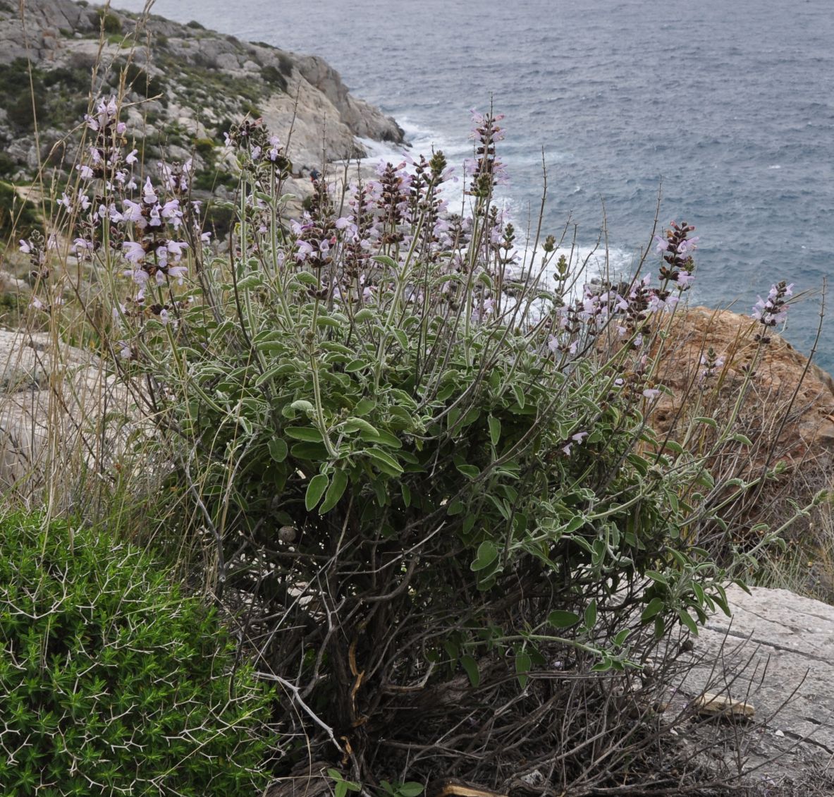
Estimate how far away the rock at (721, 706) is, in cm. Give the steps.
Endpoints: (695, 703), (754, 712)
Physical span ≈ 21.8 cm
Span in the image = √((754 - 695)² + (712 - 703)²) = 60 px
Focal length ≈ 840 px
Distance = focal length · physical span / span in the image = 840 · 21.8 / 60 = 305.2 cm
